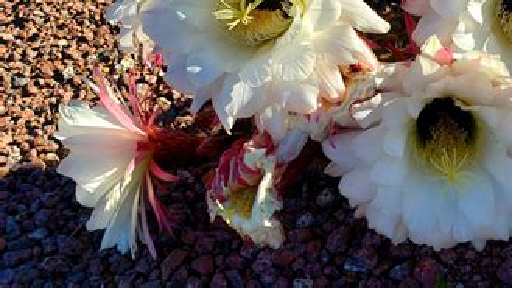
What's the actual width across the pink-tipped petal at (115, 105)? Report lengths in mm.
10 mm.
